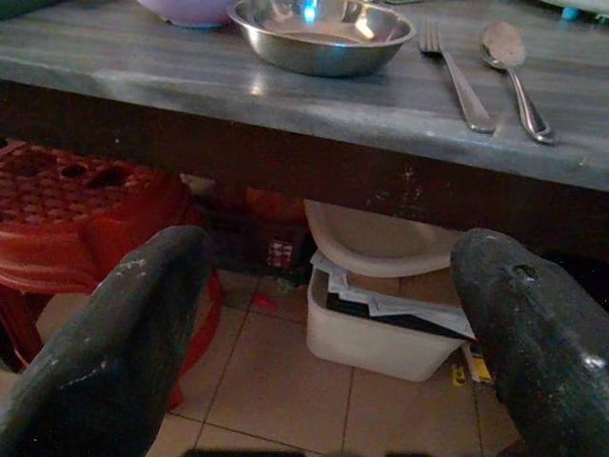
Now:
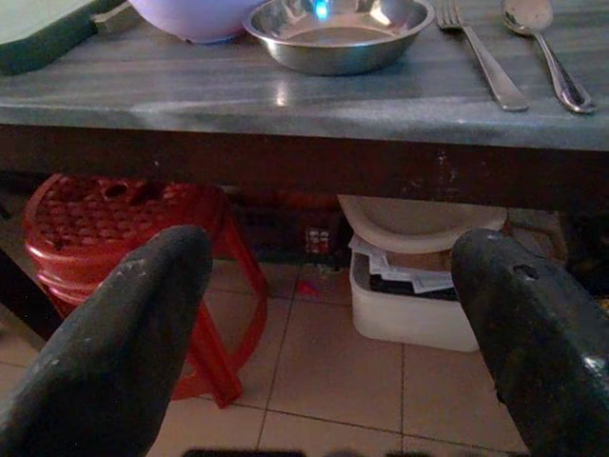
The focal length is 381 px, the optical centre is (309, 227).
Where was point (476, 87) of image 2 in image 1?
[448, 105]
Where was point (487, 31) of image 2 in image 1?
[464, 61]
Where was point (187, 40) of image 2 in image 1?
[168, 21]
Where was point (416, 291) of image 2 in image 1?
[371, 314]
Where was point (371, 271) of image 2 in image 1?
[329, 290]
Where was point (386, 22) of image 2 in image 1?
[370, 35]
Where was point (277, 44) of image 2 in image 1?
[257, 32]
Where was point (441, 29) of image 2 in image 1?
[422, 51]
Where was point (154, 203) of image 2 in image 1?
[113, 189]
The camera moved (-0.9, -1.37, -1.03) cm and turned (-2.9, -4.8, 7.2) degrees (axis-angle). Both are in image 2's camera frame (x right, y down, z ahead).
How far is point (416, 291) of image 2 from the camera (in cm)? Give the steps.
Same point in image 1: (371, 314)
Lens distortion: small
Corrected for the turn = (371, 314) rotated by (2.9, 4.8, -7.2) degrees = (413, 285)
Disparity in y = 285 - 291 = -6 px, too small to triangulate
Depth by eye ~ 69.1 cm
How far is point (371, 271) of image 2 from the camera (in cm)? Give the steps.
Same point in image 1: (329, 290)
Lens distortion: small
Corrected for the turn = (329, 290) rotated by (2.9, 4.8, -7.2) degrees = (367, 266)
Disparity in y = 266 - 271 = -5 px, too small to triangulate
Depth by eye ~ 73.0 cm
